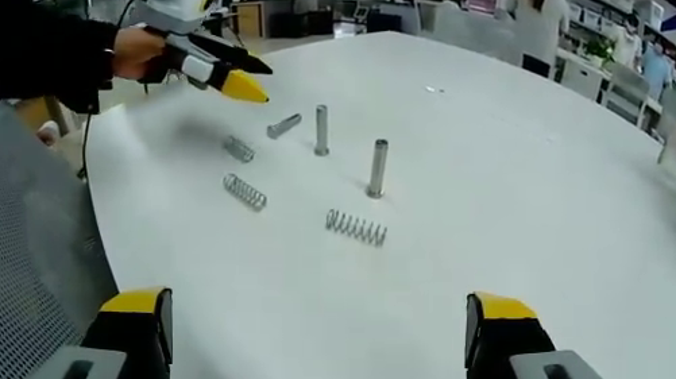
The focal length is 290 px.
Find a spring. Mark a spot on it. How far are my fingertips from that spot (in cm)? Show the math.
Where the fingertips would meet: at (321, 302), depth ~ 12.5 cm
Spring: at (366, 232), depth ~ 23.4 cm
Ahead = object depth - fingertip depth = 23.4 - 12.5 = 10.9 cm
Right of the fingertips ~ 4.1 cm
Down from the fingertips ~ -1.1 cm
Straight-line distance = sqrt(ahead**2 + right**2 + down**2) = sqrt(10.9**2 + 4.1**2 + (-1.1)**2) = 11.7 cm
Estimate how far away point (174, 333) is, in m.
0.159
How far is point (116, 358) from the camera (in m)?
0.047
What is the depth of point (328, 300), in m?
0.186
